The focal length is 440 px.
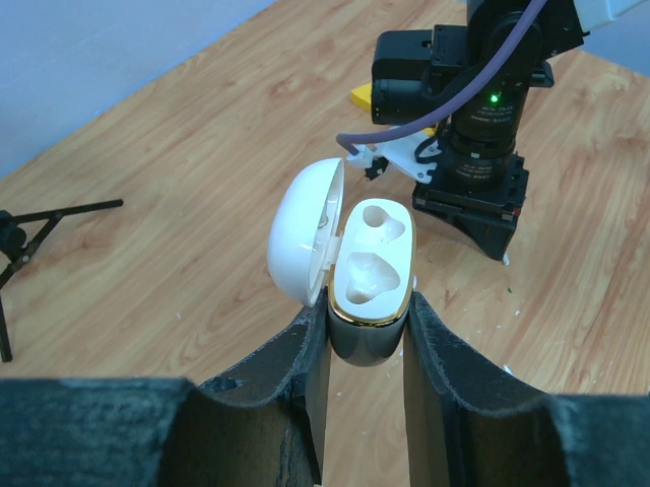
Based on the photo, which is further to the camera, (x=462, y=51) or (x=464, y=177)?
(x=464, y=177)

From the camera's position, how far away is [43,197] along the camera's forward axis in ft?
1.753

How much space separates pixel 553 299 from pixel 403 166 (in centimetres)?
20.8

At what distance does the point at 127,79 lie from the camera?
61.2cm

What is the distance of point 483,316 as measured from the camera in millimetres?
426

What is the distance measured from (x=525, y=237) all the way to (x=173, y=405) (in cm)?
50.0

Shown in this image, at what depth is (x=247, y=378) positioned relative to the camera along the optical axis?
0.079 m

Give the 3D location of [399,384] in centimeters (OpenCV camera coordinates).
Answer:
(6.9, 12.9, 39.6)

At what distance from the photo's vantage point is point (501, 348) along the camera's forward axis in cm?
40.7

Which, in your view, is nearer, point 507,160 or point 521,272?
point 507,160

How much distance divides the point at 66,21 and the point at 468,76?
46.3 cm

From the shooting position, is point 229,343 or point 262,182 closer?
point 229,343

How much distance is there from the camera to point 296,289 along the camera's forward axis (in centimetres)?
11.0

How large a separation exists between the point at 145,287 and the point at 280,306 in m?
0.139

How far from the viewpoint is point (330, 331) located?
12.0 centimetres

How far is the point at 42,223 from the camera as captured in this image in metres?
0.486

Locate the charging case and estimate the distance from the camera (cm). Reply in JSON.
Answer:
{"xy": [374, 266], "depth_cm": 12.4}

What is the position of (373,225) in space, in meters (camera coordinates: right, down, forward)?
(0.016, -0.006, 0.143)
